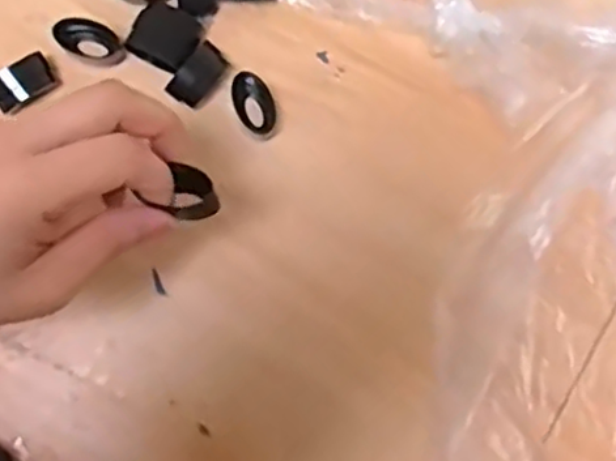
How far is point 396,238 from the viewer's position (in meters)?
0.417

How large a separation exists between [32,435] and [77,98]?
18.5cm

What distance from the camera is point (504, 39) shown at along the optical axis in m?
0.395

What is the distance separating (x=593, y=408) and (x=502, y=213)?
0.108 metres

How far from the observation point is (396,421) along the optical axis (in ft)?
1.309

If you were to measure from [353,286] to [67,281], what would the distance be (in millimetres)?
151

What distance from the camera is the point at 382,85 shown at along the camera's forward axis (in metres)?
0.436

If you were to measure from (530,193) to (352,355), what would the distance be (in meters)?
0.120

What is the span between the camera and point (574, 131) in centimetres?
40.6

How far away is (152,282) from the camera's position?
417mm

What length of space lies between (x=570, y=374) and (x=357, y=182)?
5.71 inches

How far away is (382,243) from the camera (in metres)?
0.416

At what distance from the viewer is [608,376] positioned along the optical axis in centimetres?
41.7

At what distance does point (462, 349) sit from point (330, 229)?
88 millimetres

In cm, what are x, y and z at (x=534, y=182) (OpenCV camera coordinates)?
(11.3, -2.4, 41.0)

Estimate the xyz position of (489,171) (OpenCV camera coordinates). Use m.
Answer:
(0.093, -0.030, 0.416)

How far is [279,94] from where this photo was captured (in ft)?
1.410

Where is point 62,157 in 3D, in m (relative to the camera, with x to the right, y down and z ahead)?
(-0.086, -0.026, 0.288)
